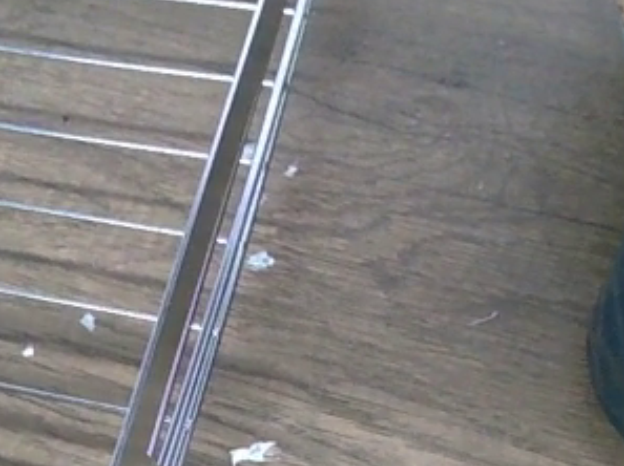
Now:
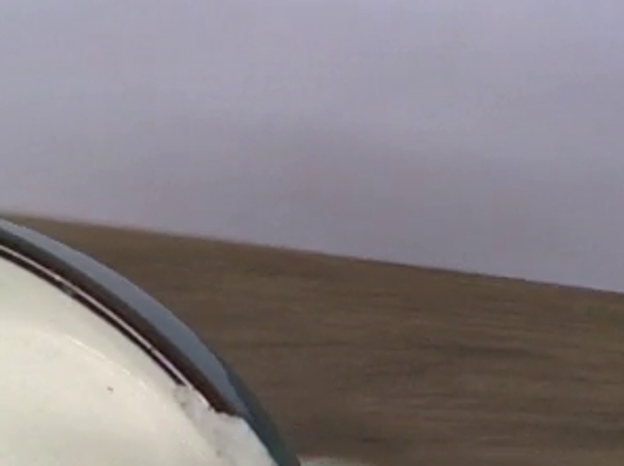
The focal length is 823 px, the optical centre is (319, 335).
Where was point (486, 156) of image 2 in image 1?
out of view
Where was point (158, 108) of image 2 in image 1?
out of view
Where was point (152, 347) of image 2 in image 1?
moved
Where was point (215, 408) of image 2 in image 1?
moved
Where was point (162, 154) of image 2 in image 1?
out of view
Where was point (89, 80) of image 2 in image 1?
out of view
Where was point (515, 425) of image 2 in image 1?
out of view
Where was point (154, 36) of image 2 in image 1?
out of view
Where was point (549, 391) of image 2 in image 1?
out of view
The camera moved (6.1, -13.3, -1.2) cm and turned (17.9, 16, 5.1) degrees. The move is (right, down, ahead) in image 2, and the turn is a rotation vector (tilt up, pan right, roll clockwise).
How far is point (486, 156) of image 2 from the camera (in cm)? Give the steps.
Match in image 1: out of view, so can't triangulate
Depth by eye ≈ 40.7 cm
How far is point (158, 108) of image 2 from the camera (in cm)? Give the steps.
Match in image 1: out of view, so can't triangulate
Depth by eye ≈ 39.9 cm
